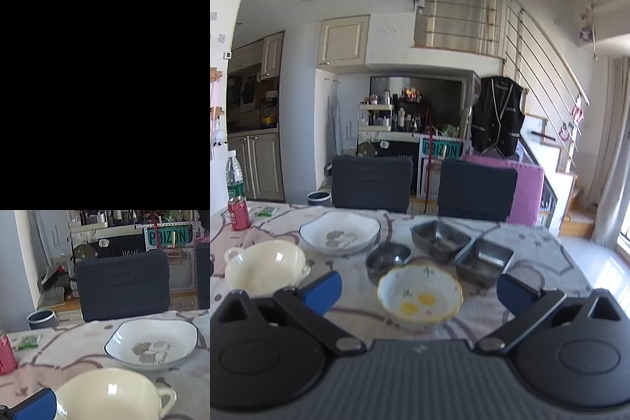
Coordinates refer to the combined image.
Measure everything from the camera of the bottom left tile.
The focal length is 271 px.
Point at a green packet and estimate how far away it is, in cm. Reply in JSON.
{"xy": [27, 341], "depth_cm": 70.9}
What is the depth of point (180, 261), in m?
2.23
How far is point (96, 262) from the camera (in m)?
1.06
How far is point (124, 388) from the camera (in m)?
0.46
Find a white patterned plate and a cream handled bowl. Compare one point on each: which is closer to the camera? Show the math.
White patterned plate: at (152, 345), depth ≈ 63.8 cm
Cream handled bowl: at (106, 411), depth ≈ 45.4 cm
Depths: 45.4 < 63.8
Closer to the camera: cream handled bowl
